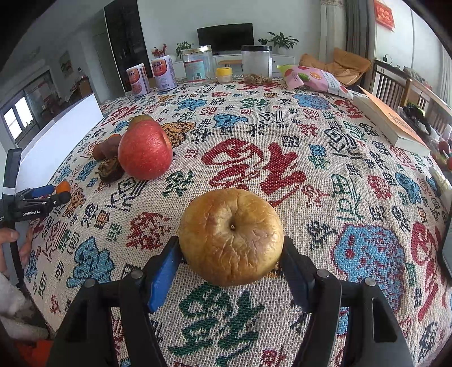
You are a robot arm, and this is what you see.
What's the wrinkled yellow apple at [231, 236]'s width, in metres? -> 0.061 m
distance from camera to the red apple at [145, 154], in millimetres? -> 155 mm
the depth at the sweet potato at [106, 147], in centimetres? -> 21.3 cm
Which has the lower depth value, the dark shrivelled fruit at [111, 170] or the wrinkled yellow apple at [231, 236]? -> the wrinkled yellow apple
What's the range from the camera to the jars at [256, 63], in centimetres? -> 36.2 cm
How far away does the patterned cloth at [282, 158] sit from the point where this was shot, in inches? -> 7.8 in
